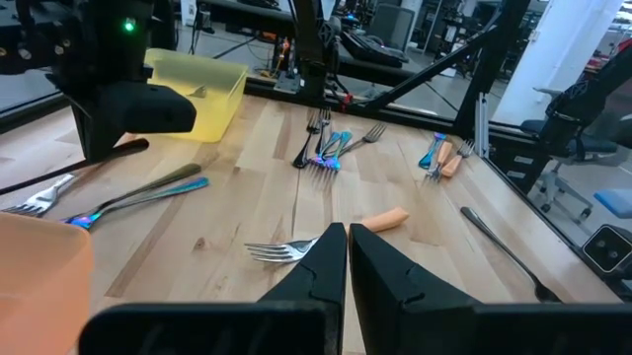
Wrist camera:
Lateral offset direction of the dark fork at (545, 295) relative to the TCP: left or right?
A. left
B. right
B. right
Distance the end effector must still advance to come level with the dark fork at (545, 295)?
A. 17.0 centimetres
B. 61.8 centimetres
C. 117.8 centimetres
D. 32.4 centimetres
A. 17.0 centimetres
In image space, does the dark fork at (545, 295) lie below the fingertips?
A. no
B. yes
B. yes
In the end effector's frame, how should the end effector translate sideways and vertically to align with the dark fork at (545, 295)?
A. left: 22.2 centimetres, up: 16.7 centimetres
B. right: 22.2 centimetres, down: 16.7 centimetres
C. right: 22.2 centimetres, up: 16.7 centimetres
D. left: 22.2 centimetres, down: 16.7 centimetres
B. right: 22.2 centimetres, down: 16.7 centimetres
